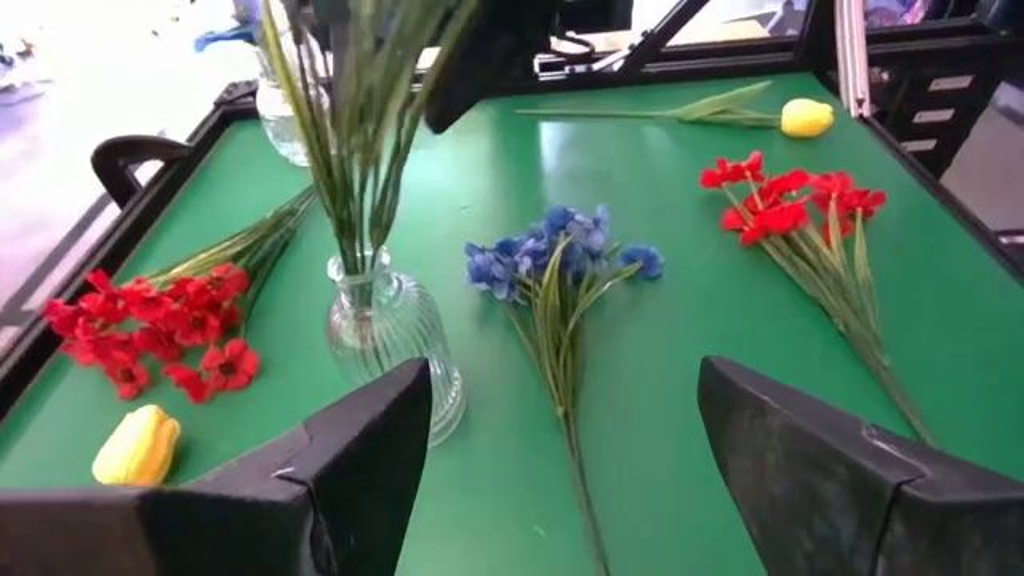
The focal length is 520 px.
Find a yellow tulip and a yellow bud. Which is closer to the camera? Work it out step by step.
Yellow tulip: pixel (136, 453), depth: about 29.5 cm
Yellow bud: pixel (808, 119), depth: about 51.1 cm
Depths: 29.5 < 51.1
Closer: yellow tulip
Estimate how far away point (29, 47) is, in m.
3.478
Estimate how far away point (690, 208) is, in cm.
46.1
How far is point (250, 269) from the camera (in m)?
0.425
